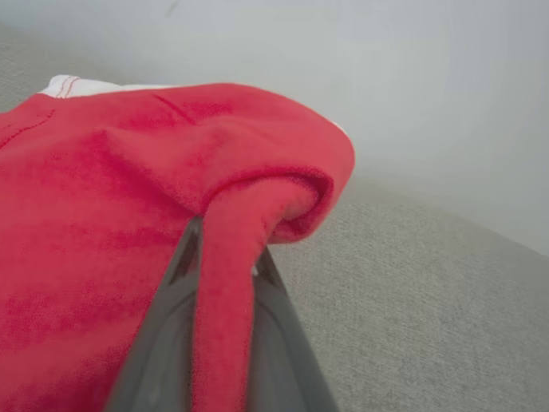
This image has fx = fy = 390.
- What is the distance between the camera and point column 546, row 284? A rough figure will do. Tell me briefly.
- 256 millimeters, roughly.
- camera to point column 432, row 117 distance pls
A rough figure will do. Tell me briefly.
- Looks like 404 millimeters.
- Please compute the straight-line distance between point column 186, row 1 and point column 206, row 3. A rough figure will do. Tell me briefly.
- 20 millimeters or so.
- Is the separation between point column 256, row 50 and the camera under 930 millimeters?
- Yes
